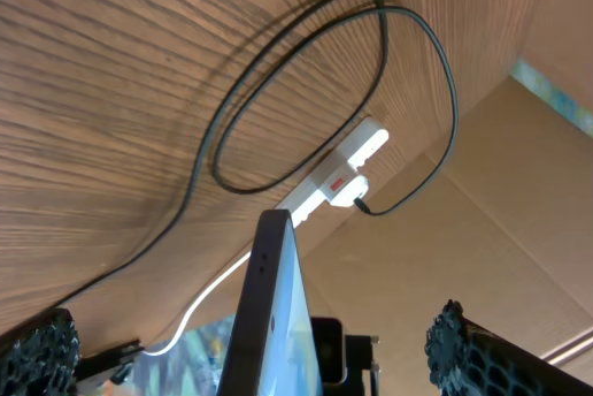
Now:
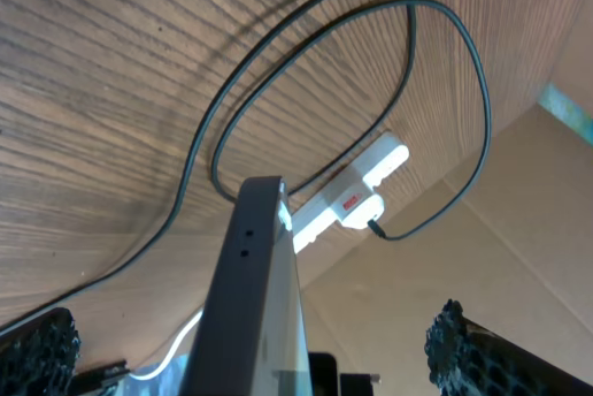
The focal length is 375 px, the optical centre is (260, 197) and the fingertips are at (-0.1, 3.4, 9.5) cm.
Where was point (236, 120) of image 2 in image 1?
[234, 123]
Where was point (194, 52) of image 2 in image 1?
[196, 73]
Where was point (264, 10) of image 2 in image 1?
[254, 33]
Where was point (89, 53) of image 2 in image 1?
[111, 85]
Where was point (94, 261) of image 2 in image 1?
[113, 253]
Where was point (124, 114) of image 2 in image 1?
[139, 129]
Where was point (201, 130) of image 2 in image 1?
[207, 137]
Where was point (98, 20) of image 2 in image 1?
[119, 59]
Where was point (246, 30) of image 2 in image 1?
[239, 50]
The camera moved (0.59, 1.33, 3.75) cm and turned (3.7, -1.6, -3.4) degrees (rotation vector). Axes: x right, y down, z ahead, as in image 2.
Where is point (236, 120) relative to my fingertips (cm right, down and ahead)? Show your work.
Match in image 1: (234, 123)
Lens distortion: small
With the camera's turn undone = (234, 123) rotated by (-3.7, 1.6, 3.4) degrees = (248, 147)
Parallax in y = 147 - 120 = 27 px
Pixels from centre = 147 - 197 = -50 px
Depth = (focal length · move down - pixels from centre · move ahead) / parallax = (375 · 1.33 - (-50) · 3.75) / 27 = (498.75 - (-187.5)) / 27 = 686.25 / 27 = 25.4 cm
Right of the camera = (x - centre x) · depth / focal length = (236 - 260) · 25.4 / 375 = -1.6 cm
Down from the camera = (y - centre y) · depth / focal length = (120 - 197) · 25.4 / 375 = -5.2 cm
From the fingertips = (right, down, depth) - fingertips = (-1.6, -5.2, 25.4) - (-0.1, 3.4, 9.5) = (-1.5, -8.6, 15.9) cm
Between the fingers? no
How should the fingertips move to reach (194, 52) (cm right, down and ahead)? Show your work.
Match in image 1: (196, 73)
Lens distortion: small
With the camera's turn undone = (196, 73) rotated by (-3.7, 1.6, 3.4) degrees = (214, 97)
Parallax in y = 97 - 52 = 45 px
Pixels from centre = 97 - 197 = -100 px
Depth = (focal length · move down - pixels from centre · move ahead) / parallax = (375 · 1.33 - (-100) · 3.75) / 45 = (498.75 - (-375)) / 45 = 873.75 / 45 = 19.4 cm
Right of the camera = (x - centre x) · depth / focal length = (194 - 260) · 19.4 / 375 = -3.4 cm
Down from the camera = (y - centre y) · depth / focal length = (52 - 197) · 19.4 / 375 = -7.5 cm
From the fingertips = (right, down, depth) - fingertips = (-3.4, -7.5, 19.4) - (-0.1, 3.4, 9.5) = (-3.3, -10.9, 9.9) cm
Between the fingers? no
